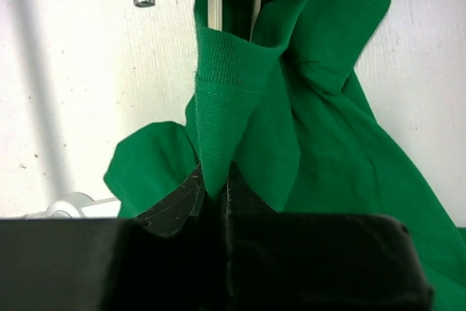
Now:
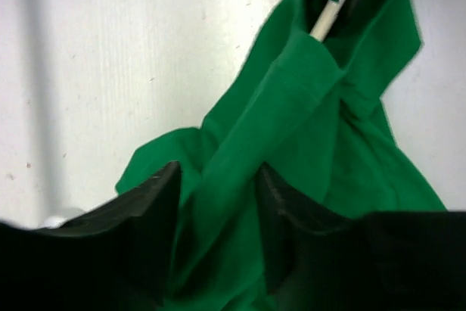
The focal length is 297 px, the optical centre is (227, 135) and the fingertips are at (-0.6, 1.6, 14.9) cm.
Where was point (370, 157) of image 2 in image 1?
[346, 132]
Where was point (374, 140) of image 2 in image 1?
[349, 114]
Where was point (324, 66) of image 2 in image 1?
[245, 53]
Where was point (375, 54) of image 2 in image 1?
[339, 21]
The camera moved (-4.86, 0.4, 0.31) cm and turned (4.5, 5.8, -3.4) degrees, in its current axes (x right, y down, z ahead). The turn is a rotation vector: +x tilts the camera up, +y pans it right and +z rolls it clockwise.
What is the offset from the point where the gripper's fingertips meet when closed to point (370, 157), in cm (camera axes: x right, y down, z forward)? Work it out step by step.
Same point in image 1: (346, 132)
Lens distortion: small
Corrected for the turn = (346, 132) rotated by (-4.5, -5.8, 3.4) degrees = (312, 161)
Disparity in x = 312 - 370 = -58 px
Pixels from centre = 312 - 227 = 85 px
Depth = (focal length * move right - pixels from centre * move ahead) / disparity = (297 * (-4.86) - 85 * 0.31) / (-58) = (-1443.42 - 26.35) / (-58) = -1469.77 / (-58) = 25.3 cm
Right of the camera = (x - centre x) * depth / focal length = (370 - 227) * 25.3 / 297 = 12.2 cm
Down from the camera = (y - centre y) * depth / focal length = (157 - 135) * 25.3 / 297 = 1.9 cm
From the fingertips = (right, down, depth) - fingertips = (12.2, 1.9, 25.3) - (-0.6, 1.6, 14.9) = (12.8, 0.3, 10.4) cm
Is that point where the fingertips would close? no
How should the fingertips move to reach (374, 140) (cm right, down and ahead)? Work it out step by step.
Same point in image 1: (349, 114)
Lens distortion: small
Corrected for the turn = (349, 114) rotated by (-4.5, -5.8, 3.4) degrees = (315, 144)
Disparity in x = 315 - 374 = -59 px
Pixels from centre = 315 - 227 = 88 px
Depth = (focal length * move right - pixels from centre * move ahead) / disparity = (297 * (-4.86) - 88 * 0.31) / (-59) = (-1443.42 - 27.28) / (-59) = -1470.7 / (-59) = 24.9 cm
Right of the camera = (x - centre x) * depth / focal length = (374 - 227) * 24.9 / 297 = 12.3 cm
Down from the camera = (y - centre y) * depth / focal length = (140 - 135) * 24.9 / 297 = 0.4 cm
From the fingertips = (right, down, depth) - fingertips = (12.3, 0.4, 24.9) - (-0.6, 1.6, 14.9) = (12.9, -1.2, 10.0) cm
Is that point where the fingertips would close? no
